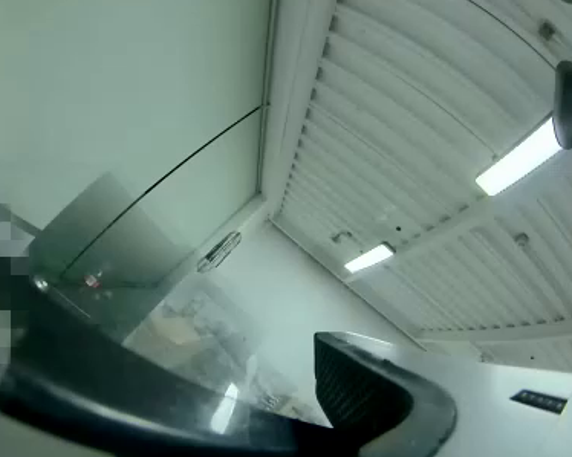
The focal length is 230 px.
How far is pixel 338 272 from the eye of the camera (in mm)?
4217

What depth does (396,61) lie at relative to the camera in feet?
4.299

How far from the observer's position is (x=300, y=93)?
193.8 centimetres

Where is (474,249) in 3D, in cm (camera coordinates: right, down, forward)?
(192.3, 22.4, 198.4)

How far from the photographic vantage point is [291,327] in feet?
12.127

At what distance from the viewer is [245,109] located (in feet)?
6.199

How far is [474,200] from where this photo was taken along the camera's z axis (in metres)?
1.656

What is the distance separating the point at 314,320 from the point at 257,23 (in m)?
4.037

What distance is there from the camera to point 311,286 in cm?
409.6

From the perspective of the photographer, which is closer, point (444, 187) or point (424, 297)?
point (444, 187)

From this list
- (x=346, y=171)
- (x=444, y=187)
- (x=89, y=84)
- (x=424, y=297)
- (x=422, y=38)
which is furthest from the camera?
(x=424, y=297)

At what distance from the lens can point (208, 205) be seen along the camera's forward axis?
99.90 inches

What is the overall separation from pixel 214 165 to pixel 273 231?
235.1cm

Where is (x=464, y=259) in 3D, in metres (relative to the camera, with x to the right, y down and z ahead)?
(1.939, 0.338, 2.161)

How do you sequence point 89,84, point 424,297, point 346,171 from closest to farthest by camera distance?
point 89,84, point 346,171, point 424,297

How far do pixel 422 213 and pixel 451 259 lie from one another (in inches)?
27.53

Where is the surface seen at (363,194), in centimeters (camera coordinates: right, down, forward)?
(90.0, -39.0, 259.9)

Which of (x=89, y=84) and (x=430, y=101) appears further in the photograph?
(x=430, y=101)

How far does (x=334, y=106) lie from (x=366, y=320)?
12.276 ft

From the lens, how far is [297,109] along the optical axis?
6.947 ft

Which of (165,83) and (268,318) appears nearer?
(165,83)

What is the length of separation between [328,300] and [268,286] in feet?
3.713

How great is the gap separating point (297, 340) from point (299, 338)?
0.037 m
